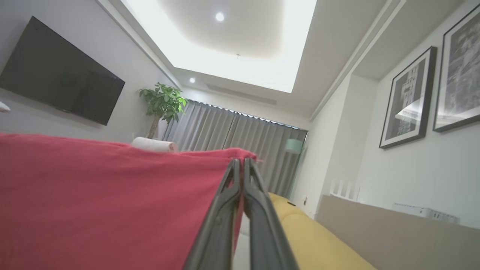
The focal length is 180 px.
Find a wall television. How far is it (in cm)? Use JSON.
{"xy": [56, 75], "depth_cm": 182.9}
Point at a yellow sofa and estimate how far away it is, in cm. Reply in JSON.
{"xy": [311, 240], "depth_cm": 80.8}
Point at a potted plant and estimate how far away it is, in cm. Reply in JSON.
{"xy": [161, 105], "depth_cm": 320.2}
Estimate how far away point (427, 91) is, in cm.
103.1
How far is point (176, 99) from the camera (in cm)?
335.1
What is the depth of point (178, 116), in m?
3.43
